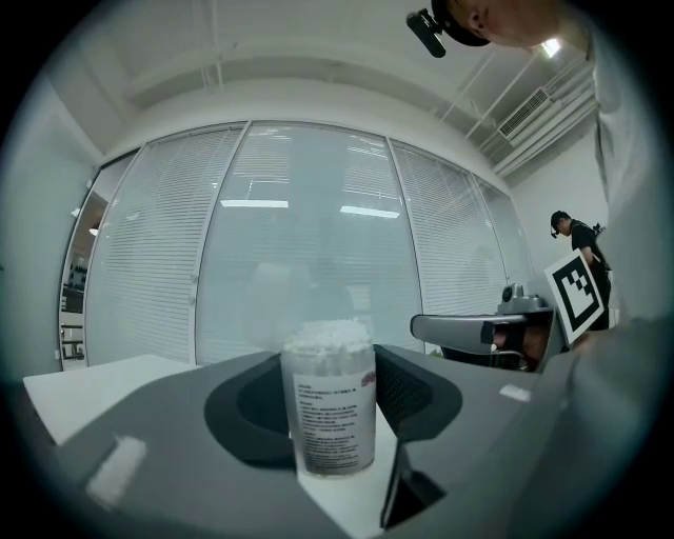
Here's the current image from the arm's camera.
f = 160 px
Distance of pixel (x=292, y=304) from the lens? 64.3 cm
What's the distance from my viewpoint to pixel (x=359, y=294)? 71.4 cm
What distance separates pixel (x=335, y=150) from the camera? 91.7 cm
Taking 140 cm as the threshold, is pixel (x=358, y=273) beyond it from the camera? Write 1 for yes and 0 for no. 0
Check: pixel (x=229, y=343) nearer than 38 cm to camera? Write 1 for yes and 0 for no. 0
